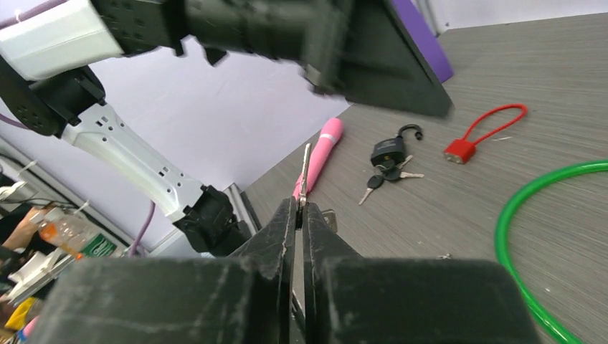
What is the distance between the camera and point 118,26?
25.4 cm

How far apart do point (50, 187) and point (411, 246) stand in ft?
2.53

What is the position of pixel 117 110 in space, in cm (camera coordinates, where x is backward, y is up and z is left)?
(-69.8, 14.2, 42.8)

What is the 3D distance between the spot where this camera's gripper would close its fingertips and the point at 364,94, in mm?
88

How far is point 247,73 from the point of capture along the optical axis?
30.36 inches

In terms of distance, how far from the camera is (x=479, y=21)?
0.77 meters

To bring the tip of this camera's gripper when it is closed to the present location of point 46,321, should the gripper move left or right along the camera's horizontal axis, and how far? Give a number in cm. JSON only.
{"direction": "left", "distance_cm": 2.3}

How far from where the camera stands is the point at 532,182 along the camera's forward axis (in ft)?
1.18

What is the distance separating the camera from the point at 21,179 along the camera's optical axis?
656 millimetres

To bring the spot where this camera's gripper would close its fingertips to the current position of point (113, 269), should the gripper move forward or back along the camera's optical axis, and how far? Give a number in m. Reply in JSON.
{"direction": "back", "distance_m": 0.116}

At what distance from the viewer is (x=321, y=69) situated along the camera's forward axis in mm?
180

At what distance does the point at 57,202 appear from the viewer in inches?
27.95

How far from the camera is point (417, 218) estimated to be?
1.383ft

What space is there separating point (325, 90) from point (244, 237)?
0.43 meters

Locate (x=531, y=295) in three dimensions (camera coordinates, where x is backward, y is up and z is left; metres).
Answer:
(-0.279, -0.111, -0.205)

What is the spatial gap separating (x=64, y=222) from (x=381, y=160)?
743mm

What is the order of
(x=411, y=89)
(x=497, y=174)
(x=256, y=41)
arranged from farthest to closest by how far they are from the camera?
(x=497, y=174) → (x=256, y=41) → (x=411, y=89)

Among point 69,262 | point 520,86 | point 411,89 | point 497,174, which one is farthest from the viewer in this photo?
point 69,262

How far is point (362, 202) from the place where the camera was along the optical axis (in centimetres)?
50.7

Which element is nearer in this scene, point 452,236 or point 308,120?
point 452,236

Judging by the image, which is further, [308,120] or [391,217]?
[308,120]

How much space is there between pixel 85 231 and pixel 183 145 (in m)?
0.31

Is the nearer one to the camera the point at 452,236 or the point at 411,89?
the point at 411,89

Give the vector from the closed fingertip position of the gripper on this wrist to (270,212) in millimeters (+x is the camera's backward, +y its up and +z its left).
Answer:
(-491, -64, 69)

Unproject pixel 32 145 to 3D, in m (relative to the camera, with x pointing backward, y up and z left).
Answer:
(-0.663, 0.061, 0.591)

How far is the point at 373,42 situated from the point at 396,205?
12.45 inches

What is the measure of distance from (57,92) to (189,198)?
0.699ft
